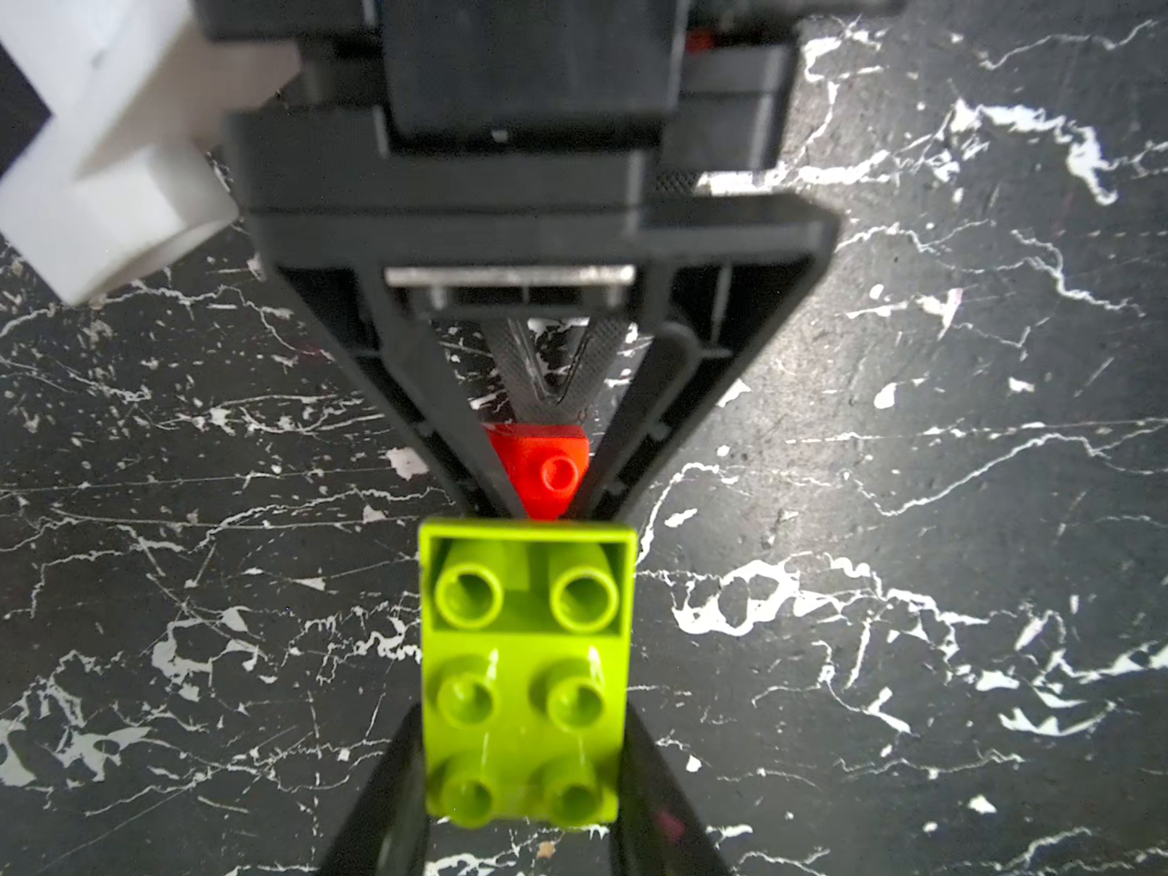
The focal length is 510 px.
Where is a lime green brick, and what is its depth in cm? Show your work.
Position in the image: (522, 588)
Opposite edges: (528, 522), (528, 817)
Size in the image = 817 - 522 = 295 px
True size ≈ 4.5 cm
Distance from the camera = focal length × true size / size in the image = 510 × 4.5 / 295 = 7.8 cm
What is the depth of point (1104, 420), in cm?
16.3
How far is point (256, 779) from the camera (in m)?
0.194
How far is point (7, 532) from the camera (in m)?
0.177
